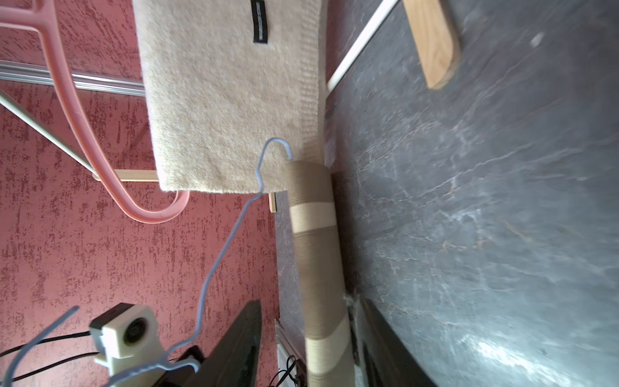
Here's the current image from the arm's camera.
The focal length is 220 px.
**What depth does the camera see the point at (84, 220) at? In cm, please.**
58.1 cm

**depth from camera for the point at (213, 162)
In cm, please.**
27.7 cm

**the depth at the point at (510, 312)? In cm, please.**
16.4 cm

